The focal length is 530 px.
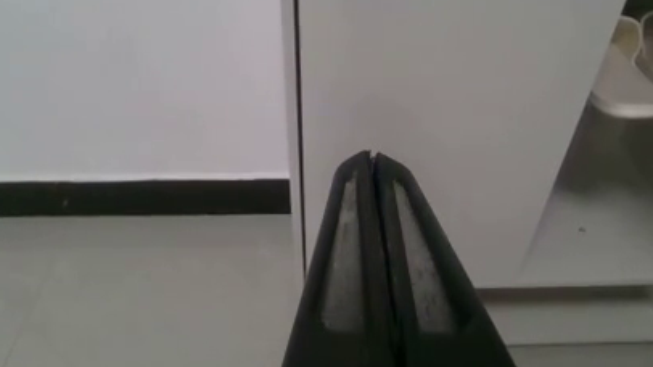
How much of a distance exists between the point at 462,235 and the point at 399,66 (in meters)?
0.238

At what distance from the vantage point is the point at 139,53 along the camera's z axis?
801mm

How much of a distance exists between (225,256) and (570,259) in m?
0.555

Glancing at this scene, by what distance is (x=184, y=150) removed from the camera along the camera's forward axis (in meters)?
0.918

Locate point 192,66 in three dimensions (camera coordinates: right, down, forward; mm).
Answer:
(-208, -180, 818)

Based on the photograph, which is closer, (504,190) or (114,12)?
(504,190)

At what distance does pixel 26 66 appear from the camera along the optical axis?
812 mm

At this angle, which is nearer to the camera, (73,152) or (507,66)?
(507,66)

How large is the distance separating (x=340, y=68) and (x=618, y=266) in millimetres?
510

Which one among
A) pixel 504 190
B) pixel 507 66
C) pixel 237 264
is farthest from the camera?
pixel 237 264

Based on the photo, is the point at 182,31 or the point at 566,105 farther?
the point at 182,31

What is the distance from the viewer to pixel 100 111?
2.847 feet

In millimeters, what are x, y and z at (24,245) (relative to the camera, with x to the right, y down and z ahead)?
(-544, 112, 945)

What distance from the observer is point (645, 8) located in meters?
0.768

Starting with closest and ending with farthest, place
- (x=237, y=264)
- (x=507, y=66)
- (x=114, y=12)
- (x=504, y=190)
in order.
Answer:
(x=507, y=66) < (x=504, y=190) < (x=114, y=12) < (x=237, y=264)

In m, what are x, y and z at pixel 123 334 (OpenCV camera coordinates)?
(-0.320, 0.237, 0.822)

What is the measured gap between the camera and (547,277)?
70.2 cm

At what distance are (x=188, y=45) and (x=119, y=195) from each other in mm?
331

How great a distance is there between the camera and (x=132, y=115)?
0.871m

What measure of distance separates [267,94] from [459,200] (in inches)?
15.46

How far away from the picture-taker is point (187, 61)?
2.664 feet

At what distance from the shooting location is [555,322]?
799 mm

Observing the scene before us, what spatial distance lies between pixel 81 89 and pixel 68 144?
119 mm
